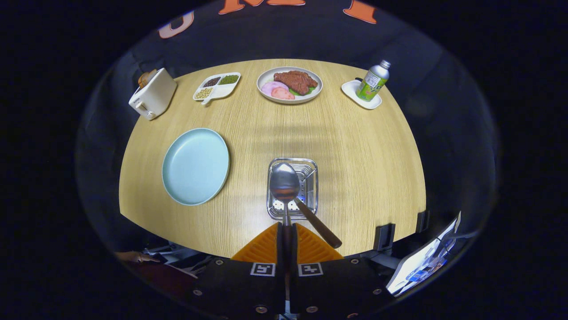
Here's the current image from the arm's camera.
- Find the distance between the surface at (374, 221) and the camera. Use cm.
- It's roughly 27.6cm from the lens.
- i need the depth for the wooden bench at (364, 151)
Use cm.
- The camera is 32.8cm from the wooden bench at (364, 151).
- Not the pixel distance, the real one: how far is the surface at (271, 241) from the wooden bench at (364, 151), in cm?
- Estimated: 32.6cm.
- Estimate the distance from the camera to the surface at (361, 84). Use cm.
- Around 32.9cm.
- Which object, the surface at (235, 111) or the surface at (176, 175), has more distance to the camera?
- The surface at (235, 111) sits farther back.
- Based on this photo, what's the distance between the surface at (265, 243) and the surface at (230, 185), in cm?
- About 22.5cm apart.
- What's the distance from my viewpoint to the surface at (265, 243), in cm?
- The surface at (265, 243) sits about 9.8cm away.
